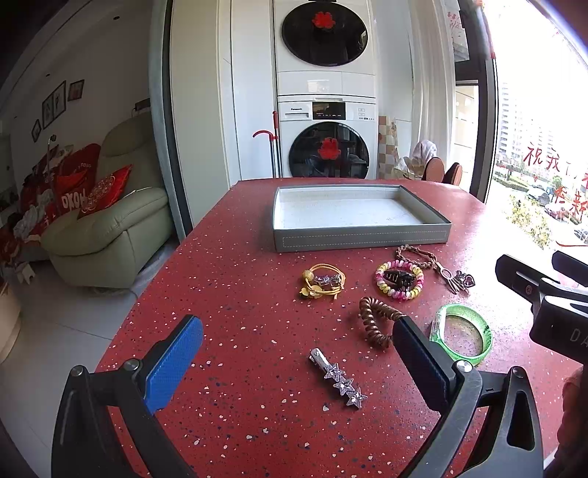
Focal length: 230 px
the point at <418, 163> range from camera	1045 mm.
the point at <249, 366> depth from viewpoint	175 mm.
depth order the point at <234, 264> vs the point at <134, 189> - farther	The point at <134, 189>.
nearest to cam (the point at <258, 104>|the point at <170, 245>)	The point at <258, 104>.
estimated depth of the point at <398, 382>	151 mm.
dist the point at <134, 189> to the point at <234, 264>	1312 mm.
